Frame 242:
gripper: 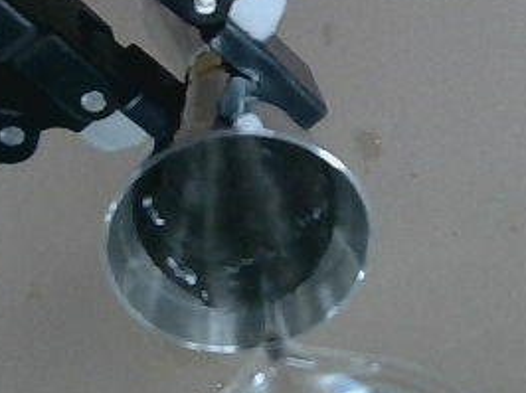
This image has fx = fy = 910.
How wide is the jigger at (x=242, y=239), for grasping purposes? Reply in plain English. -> Width-wise, the jigger at (x=242, y=239) comes in at 0.047 meters.
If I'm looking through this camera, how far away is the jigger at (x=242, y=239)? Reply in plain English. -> The jigger at (x=242, y=239) is at a depth of 0.173 meters.
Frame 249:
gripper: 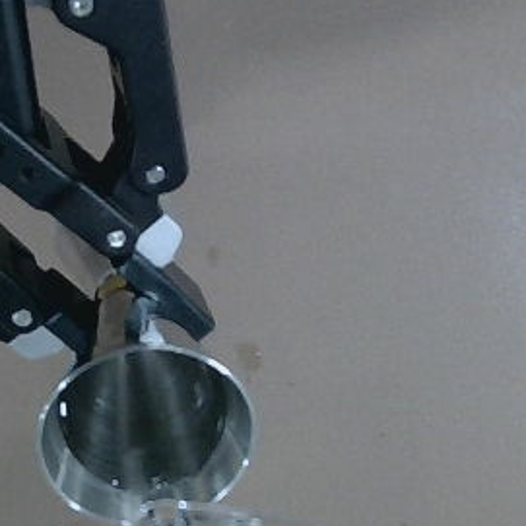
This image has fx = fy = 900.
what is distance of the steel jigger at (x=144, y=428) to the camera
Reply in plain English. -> The steel jigger at (x=144, y=428) appears at a camera distance of 0.210 meters.
